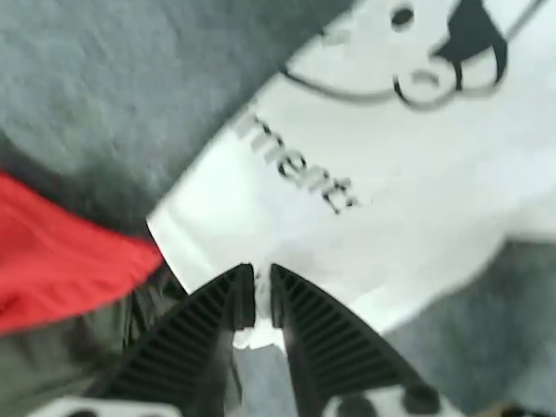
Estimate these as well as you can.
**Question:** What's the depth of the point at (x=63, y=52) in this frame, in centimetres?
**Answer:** About 21.5 centimeters.

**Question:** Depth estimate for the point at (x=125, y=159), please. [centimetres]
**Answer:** Depth: 22.8 centimeters.

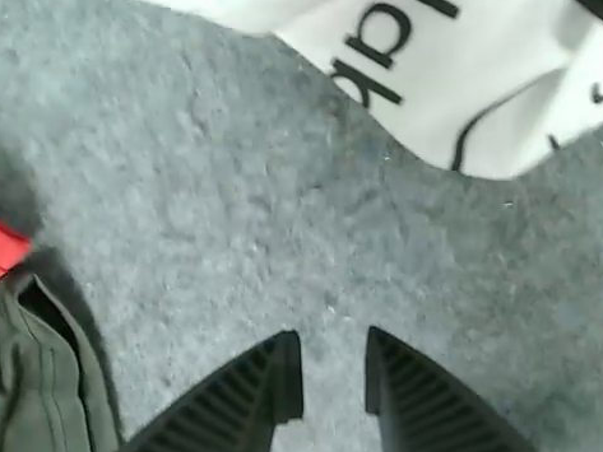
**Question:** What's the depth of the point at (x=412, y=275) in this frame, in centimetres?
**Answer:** About 22.7 centimeters.

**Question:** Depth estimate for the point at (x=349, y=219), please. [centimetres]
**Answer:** Depth: 22.4 centimeters.

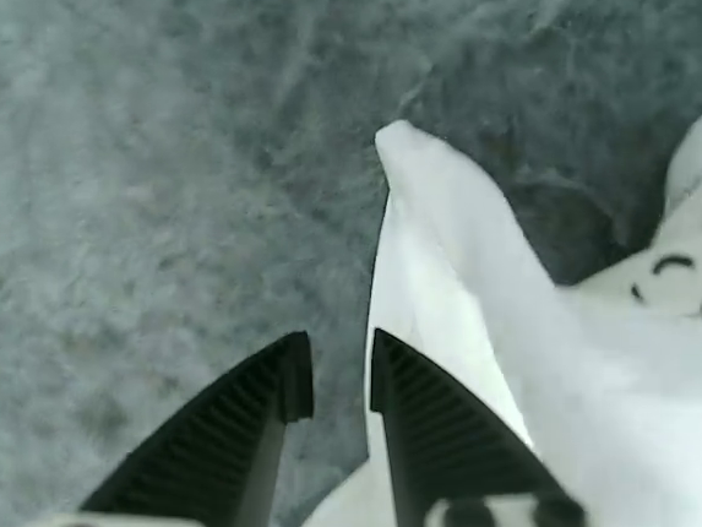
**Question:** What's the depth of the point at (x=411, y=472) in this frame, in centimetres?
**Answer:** About 8.8 centimeters.

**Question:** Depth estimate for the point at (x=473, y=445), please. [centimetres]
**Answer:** Depth: 9.2 centimeters.

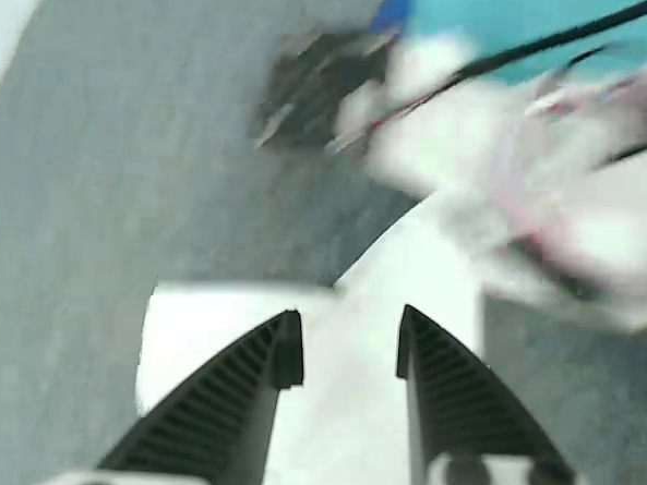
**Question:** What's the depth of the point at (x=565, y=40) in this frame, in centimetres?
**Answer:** About 24.6 centimeters.

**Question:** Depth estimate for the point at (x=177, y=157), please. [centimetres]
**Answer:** Depth: 33.2 centimeters.

